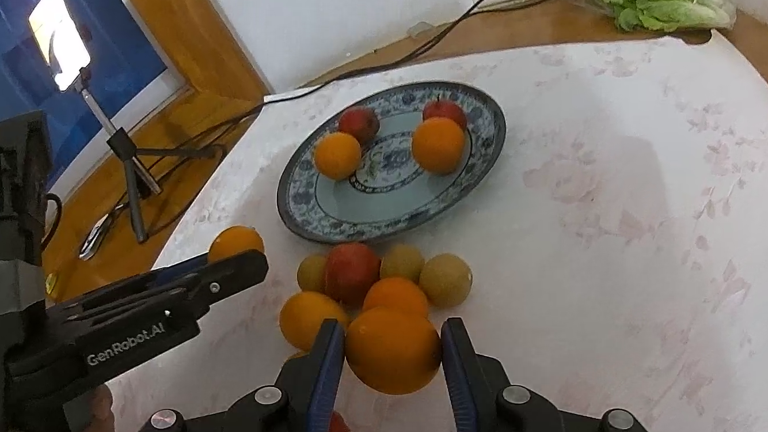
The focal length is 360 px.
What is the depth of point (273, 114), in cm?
41.9
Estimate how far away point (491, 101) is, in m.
0.236
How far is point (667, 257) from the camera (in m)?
0.139
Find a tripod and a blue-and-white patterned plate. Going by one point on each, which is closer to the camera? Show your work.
Tripod: at (129, 173), depth ~ 37.7 cm
Blue-and-white patterned plate: at (481, 150), depth ~ 22.4 cm
Comparison: 22.4 < 37.7
Closer to the camera: blue-and-white patterned plate
